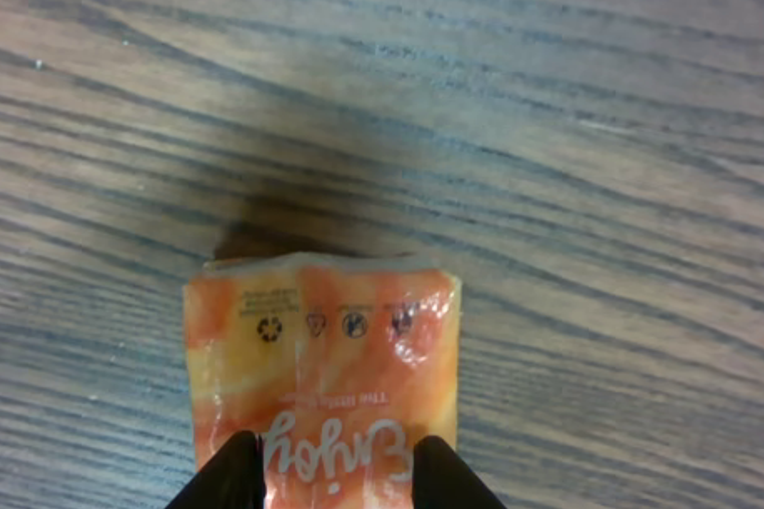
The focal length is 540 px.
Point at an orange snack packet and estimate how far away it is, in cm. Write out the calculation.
Location: (321, 332)
Edge pixels: (194, 409), (454, 409)
Span in pixels = 454 - 194 = 260 px
Physical span: about 4.9 cm
Depth = focal length * physical span / span in pixels = 540 * 4.9 / 260 = 10.2 cm
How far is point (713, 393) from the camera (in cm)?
13.0
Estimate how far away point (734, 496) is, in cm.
13.4
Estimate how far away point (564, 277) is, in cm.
12.5
